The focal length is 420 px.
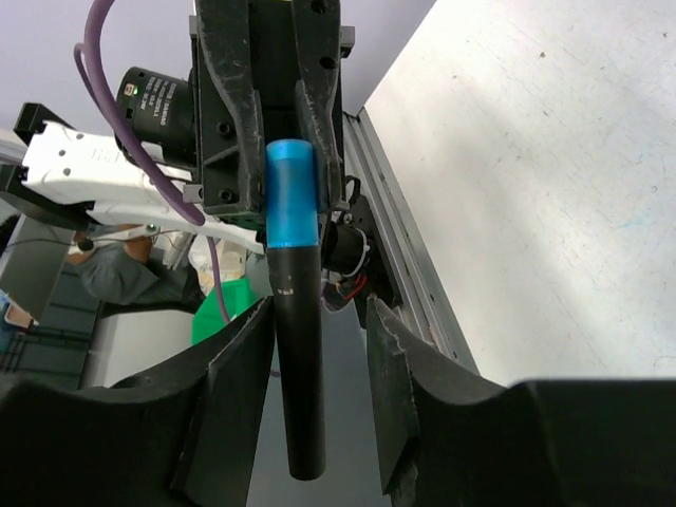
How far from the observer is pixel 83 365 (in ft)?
6.951

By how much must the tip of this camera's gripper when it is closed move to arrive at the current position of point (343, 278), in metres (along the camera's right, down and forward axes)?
(0.014, 0.008, 0.402)

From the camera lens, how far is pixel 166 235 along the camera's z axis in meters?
1.414

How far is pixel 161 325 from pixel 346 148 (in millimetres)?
2188

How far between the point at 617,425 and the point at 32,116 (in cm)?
48.6

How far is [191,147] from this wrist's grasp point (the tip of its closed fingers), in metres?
0.168

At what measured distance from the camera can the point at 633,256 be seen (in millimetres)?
284

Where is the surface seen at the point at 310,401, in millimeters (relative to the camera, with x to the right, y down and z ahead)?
(-9, 47, 136)

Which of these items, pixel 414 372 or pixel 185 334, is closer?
pixel 414 372

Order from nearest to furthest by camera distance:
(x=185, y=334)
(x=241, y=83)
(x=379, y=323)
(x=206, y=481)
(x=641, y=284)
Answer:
(x=206, y=481) < (x=379, y=323) < (x=241, y=83) < (x=641, y=284) < (x=185, y=334)

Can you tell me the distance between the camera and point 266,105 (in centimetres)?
16.9

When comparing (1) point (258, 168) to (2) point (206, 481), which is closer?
(2) point (206, 481)

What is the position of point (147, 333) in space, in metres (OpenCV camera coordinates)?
(-1.126, 0.434, 2.426)

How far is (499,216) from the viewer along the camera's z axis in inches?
15.35

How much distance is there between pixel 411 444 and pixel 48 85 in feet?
2.623

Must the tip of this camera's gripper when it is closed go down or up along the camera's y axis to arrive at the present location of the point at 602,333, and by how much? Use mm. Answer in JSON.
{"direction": "down", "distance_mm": 35}

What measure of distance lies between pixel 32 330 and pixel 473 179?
2.369 metres

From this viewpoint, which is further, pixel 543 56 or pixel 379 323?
pixel 543 56

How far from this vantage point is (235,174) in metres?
0.185

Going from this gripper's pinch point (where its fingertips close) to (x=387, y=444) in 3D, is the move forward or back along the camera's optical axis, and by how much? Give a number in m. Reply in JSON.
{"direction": "back", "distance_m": 0.063}

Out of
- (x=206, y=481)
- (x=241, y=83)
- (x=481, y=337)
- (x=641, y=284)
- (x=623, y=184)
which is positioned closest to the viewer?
(x=206, y=481)

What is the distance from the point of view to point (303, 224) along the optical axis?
4.93 inches

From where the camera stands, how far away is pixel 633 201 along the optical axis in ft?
0.962

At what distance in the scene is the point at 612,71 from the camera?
1.091ft

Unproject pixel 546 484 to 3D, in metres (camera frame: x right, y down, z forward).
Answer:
(0.016, 0.017, 0.031)

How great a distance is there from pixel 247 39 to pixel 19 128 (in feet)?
1.095

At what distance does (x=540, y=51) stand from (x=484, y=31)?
4.04 inches
